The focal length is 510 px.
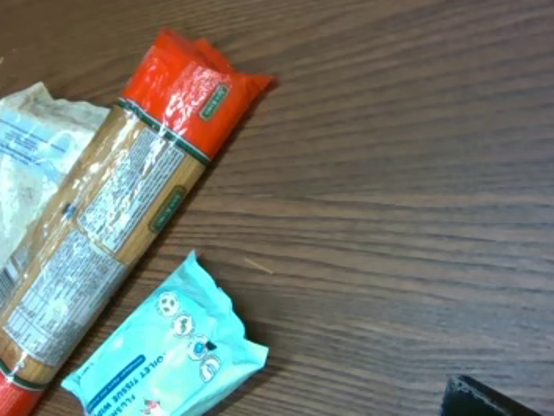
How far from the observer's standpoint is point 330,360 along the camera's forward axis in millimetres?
267

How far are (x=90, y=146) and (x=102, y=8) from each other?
163 mm

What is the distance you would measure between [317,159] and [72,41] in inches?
10.48

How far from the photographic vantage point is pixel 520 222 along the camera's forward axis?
257 mm

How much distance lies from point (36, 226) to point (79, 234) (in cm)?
4.5

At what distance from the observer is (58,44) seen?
437mm

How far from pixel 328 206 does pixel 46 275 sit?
7.21 inches

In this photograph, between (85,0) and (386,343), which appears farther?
(85,0)

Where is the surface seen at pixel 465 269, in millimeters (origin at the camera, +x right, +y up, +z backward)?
(87, -29, -259)

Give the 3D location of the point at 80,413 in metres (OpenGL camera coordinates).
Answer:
(-0.126, -0.133, -0.310)

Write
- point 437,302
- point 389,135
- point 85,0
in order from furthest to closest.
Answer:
point 85,0 → point 389,135 → point 437,302

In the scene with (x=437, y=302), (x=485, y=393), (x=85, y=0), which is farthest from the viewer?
(x=85, y=0)

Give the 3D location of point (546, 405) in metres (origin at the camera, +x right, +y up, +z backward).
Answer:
(0.110, -0.082, -0.231)

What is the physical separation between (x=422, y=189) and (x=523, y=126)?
0.054 meters

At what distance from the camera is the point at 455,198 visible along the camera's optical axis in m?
0.271

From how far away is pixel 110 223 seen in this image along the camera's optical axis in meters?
0.306

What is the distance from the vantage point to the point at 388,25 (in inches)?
12.44

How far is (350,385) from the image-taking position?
26.0 cm

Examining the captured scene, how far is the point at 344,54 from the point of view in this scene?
32.1cm

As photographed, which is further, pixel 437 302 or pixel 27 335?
pixel 27 335

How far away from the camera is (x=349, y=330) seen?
26.8cm

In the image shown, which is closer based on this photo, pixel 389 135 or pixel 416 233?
pixel 416 233
